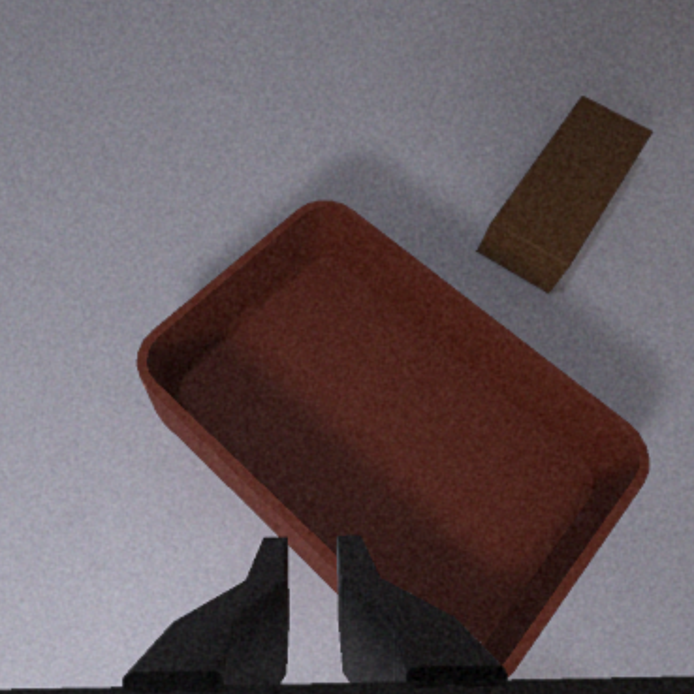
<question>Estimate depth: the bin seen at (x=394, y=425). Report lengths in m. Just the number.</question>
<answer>0.364</answer>
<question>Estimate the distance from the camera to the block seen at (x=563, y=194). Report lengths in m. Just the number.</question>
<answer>0.409</answer>
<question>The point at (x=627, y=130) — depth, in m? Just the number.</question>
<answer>0.438</answer>
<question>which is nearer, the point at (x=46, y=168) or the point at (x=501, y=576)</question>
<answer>point at (x=501, y=576)</answer>
